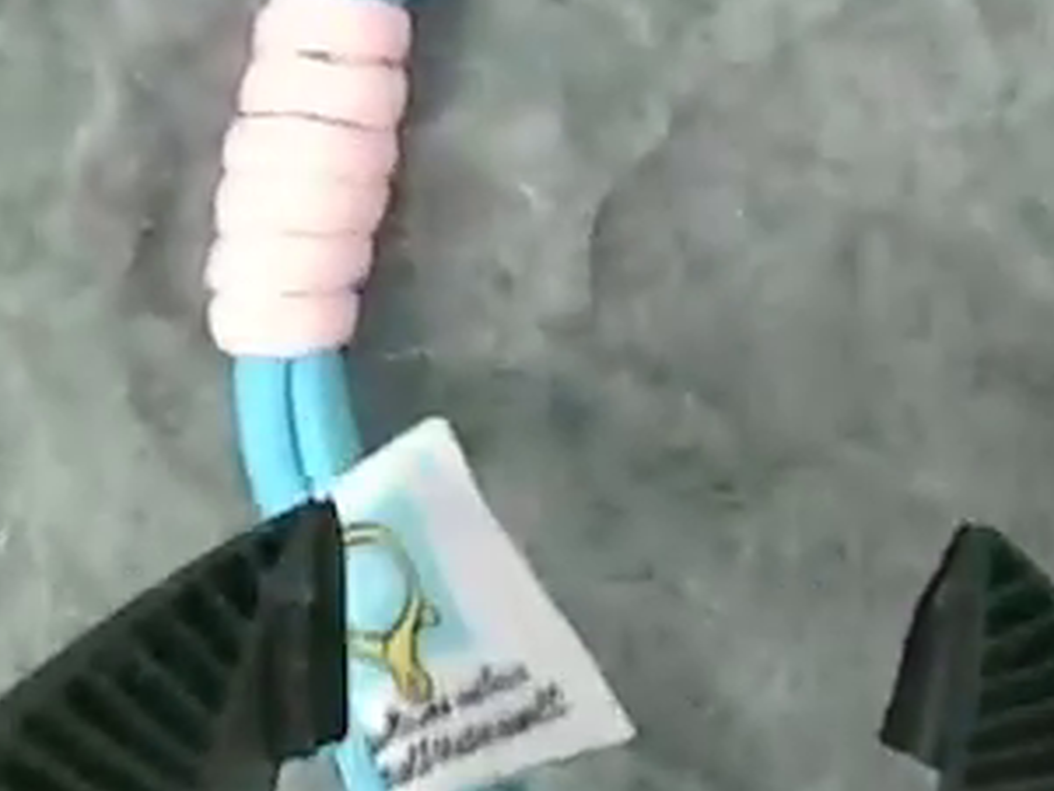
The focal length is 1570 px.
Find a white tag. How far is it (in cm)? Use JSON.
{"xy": [474, 691], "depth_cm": 13.5}
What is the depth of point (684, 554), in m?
0.16
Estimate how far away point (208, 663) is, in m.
0.11
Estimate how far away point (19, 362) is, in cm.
15.5
